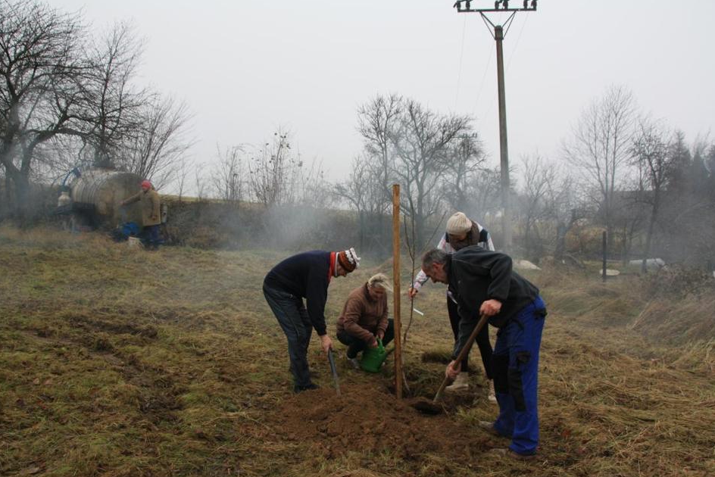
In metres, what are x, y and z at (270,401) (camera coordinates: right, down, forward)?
(-0.73, 1.36, 4.35)

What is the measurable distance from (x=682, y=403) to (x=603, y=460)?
158cm

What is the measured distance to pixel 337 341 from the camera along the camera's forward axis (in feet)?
21.0

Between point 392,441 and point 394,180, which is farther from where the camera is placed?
point 394,180

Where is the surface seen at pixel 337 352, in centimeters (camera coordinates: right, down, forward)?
(-23, 128, 587)

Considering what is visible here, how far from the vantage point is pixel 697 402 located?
4.45 meters

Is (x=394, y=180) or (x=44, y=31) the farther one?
(x=394, y=180)

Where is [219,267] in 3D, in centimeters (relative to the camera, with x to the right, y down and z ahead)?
(-296, 62, 1119)

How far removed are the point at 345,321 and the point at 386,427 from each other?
62.9 inches

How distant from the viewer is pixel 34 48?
11.7 m

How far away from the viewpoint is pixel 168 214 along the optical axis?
14.5 meters

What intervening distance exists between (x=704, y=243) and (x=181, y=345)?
32.0 ft

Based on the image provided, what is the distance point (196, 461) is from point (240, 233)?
1275 centimetres

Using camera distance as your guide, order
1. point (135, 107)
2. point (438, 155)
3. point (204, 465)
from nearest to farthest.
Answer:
1. point (204, 465)
2. point (135, 107)
3. point (438, 155)

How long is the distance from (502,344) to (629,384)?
218 centimetres

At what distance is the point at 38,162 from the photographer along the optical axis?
41.5 ft

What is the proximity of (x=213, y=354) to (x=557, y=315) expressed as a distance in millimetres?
6023

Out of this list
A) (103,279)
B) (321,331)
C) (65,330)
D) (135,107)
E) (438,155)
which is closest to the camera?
(321,331)

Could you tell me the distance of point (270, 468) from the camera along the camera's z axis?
10.6 feet

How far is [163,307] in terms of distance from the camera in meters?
7.13

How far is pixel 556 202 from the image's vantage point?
2032 centimetres

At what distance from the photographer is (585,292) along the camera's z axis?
9439 millimetres

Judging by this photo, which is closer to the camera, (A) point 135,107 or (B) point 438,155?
(A) point 135,107
